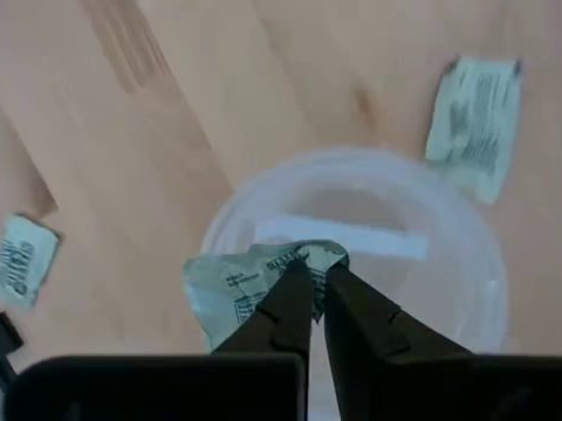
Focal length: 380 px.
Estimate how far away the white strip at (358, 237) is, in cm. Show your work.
True size: about 7.9 cm
Endpoints: (257, 226), (427, 246)
Size in the image = sqrt((427 - 257)^2 + (246 - 226)^2) = 171 px
Distance = focal length * true size / size in the image = 380 * 7.9 / 171 = 17.6 cm
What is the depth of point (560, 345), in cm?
17.1
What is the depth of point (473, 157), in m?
0.158
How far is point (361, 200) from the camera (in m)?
0.172
